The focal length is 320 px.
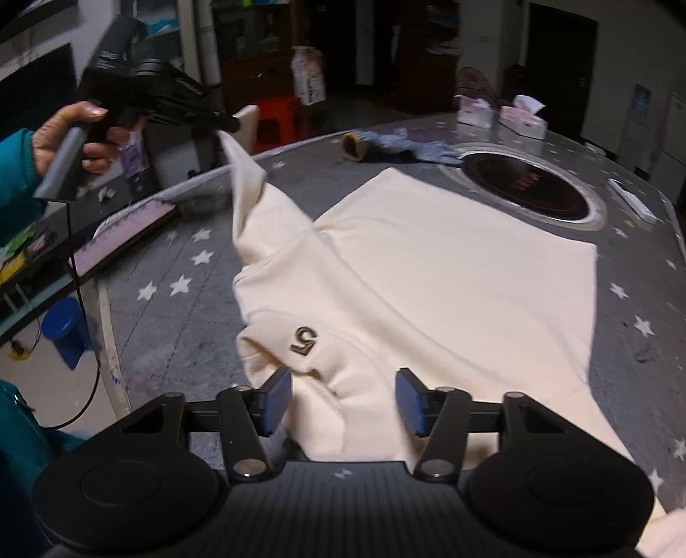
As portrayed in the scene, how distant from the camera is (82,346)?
945 millimetres

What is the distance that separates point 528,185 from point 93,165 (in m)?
0.58

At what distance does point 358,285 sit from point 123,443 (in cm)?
18.8

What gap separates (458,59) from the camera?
121.05 inches

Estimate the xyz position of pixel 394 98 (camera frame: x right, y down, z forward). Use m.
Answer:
(0.668, -2.535, 3.485)

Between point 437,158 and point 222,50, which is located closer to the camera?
point 437,158

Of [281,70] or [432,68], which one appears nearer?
[281,70]

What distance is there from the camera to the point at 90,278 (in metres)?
0.28

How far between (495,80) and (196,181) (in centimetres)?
419.8

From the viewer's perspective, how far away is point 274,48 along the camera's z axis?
1831 mm

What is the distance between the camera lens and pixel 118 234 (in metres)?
0.32

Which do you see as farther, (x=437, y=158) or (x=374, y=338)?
(x=437, y=158)

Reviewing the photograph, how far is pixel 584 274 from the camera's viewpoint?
252 millimetres

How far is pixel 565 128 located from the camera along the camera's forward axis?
3236mm

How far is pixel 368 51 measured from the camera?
12.191 feet

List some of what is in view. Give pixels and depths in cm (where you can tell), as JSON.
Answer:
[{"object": "cream shirt", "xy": [428, 274], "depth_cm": 25.8}, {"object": "grey star-patterned table", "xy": [188, 257], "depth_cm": 29.2}, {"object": "sleeve", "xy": [257, 201]}]

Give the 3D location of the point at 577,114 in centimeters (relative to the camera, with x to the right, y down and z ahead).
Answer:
(328.4, -254.6, 298.9)

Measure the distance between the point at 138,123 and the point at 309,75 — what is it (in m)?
2.14
